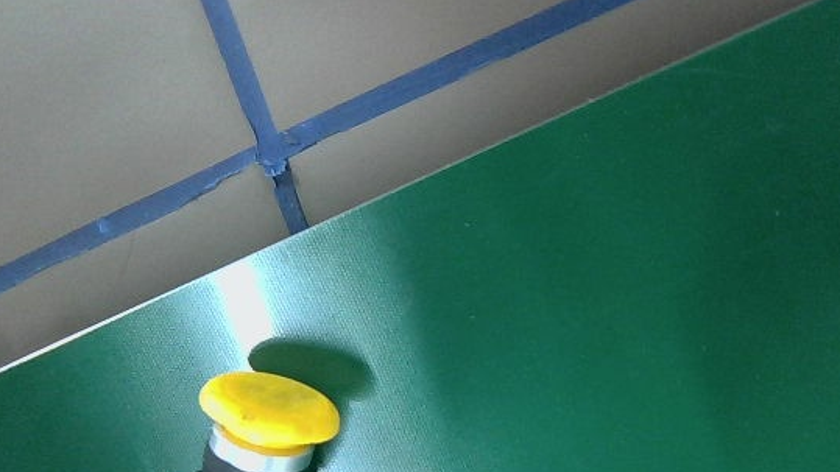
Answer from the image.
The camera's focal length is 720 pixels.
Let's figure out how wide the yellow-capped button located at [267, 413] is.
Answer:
1 inch
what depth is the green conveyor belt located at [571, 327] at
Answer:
8 inches
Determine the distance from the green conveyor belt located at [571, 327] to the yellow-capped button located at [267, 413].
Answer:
3 inches
